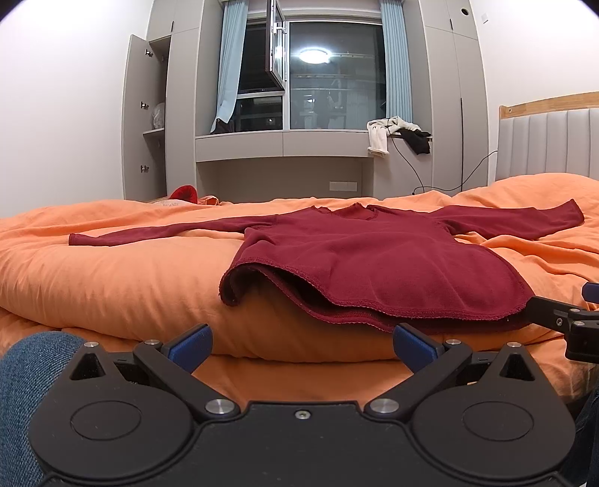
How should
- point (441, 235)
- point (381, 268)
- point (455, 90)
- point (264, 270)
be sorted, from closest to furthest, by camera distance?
point (264, 270), point (381, 268), point (441, 235), point (455, 90)

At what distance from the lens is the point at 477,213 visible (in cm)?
60.2

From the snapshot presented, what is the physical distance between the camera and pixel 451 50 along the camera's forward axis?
1.633 m

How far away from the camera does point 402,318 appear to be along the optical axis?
261 millimetres

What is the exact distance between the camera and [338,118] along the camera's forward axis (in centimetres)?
267.5

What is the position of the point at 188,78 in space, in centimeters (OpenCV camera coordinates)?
(-94.8, -149.1, 183.1)

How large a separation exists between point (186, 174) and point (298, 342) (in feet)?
7.218

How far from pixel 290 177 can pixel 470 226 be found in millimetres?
2230

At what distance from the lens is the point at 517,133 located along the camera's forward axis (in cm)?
119.4

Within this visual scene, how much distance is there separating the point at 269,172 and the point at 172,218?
79.02 inches

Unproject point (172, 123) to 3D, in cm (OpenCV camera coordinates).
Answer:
(-108.8, -112.2, 195.4)

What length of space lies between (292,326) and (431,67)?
2.427 metres

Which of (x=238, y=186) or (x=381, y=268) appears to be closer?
(x=381, y=268)

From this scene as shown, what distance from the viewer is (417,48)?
72.30 inches

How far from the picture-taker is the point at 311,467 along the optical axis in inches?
1.80

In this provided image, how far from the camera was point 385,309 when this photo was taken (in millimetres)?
255

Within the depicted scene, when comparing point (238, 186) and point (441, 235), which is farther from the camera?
point (238, 186)

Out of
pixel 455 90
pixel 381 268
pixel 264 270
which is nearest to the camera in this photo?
pixel 264 270

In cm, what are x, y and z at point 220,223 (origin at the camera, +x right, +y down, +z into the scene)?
(-17.2, -7.3, 56.3)

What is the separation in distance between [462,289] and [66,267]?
1.590 ft

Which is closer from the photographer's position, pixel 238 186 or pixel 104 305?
pixel 104 305

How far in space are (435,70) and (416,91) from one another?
350mm

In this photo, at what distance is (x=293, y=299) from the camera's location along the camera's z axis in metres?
0.234
